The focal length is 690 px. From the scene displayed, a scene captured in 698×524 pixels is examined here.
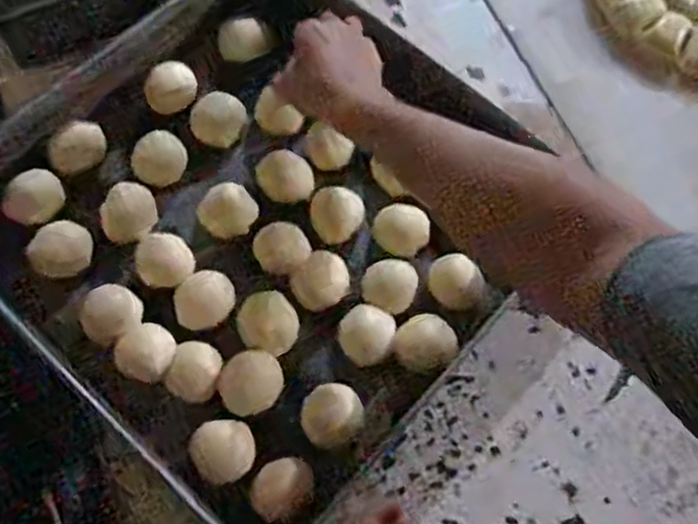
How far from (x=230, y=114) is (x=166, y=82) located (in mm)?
80

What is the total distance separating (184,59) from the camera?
2.151 ft

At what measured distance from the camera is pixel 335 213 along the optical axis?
0.59 m

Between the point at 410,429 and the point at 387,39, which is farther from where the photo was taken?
the point at 387,39

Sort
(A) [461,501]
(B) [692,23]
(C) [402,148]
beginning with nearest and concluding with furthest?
1. (C) [402,148]
2. (A) [461,501]
3. (B) [692,23]

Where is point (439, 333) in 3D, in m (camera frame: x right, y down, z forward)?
(0.073, 0.058, 0.554)

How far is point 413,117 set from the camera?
0.45m

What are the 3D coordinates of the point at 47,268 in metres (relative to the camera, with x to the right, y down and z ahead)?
(-0.254, 0.005, 0.588)

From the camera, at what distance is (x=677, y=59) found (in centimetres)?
67.6

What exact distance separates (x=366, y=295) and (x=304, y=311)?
5.4cm

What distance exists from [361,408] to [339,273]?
11.3cm

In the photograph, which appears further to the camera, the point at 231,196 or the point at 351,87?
the point at 231,196

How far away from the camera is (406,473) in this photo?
535 millimetres

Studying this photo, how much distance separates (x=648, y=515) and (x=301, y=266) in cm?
33.4

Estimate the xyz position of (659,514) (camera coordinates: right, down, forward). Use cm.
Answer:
(23.8, 19.3, 52.2)

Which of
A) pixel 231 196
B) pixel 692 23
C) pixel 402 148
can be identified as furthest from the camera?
pixel 692 23

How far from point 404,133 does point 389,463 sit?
0.26m

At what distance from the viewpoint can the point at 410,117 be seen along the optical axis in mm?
456

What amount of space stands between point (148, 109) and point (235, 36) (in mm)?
109

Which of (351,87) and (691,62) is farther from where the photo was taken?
(691,62)

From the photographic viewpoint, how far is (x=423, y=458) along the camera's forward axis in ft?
1.77

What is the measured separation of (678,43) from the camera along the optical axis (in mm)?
673

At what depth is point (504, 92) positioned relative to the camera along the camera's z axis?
674 mm
